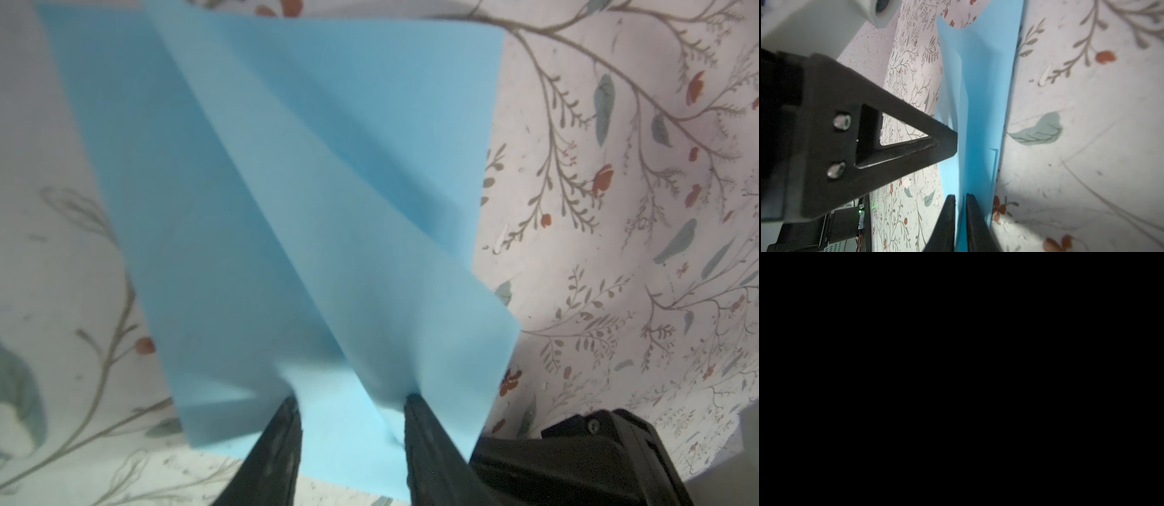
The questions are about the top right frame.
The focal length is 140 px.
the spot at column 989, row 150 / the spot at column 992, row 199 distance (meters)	0.028
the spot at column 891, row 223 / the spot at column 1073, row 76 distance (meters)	0.277
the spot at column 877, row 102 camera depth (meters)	0.070
